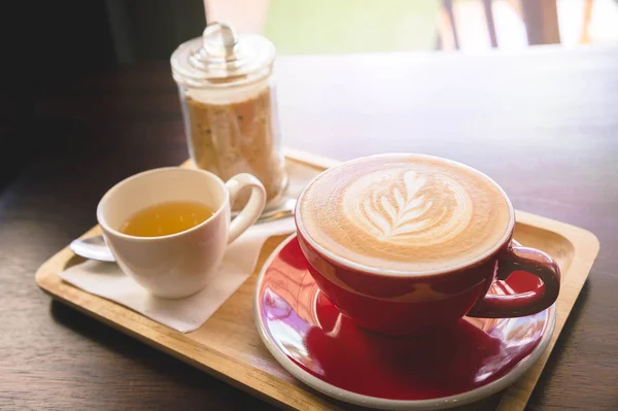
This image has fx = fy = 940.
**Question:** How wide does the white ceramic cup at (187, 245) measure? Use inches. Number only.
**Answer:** 3

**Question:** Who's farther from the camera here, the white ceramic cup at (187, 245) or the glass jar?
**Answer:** glass jar

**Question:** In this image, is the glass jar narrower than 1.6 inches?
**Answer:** no

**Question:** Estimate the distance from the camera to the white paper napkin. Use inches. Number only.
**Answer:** 20

